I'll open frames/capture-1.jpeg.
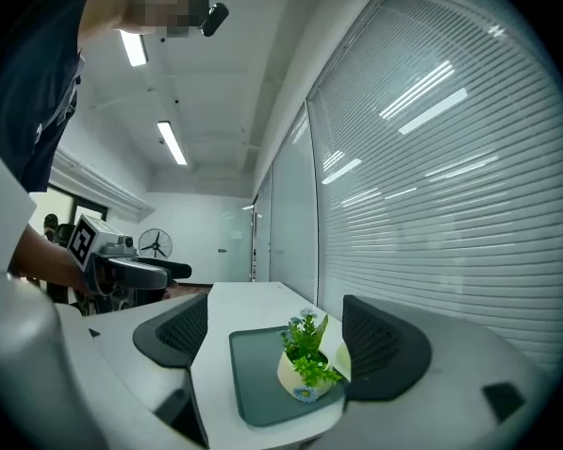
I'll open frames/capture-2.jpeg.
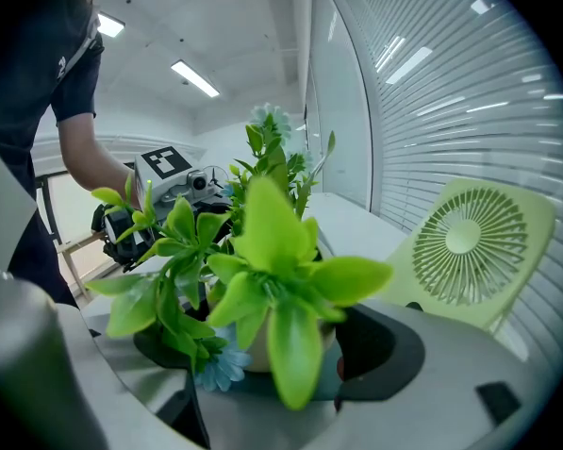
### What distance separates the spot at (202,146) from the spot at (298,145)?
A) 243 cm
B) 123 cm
A

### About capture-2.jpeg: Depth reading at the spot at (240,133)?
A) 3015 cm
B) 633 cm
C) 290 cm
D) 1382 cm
C

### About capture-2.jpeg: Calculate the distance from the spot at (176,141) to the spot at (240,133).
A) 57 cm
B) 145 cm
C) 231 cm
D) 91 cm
B

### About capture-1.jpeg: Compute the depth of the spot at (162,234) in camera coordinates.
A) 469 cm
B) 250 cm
B

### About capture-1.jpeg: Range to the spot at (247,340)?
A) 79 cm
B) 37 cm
B

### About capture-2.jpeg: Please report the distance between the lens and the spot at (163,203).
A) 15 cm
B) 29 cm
A

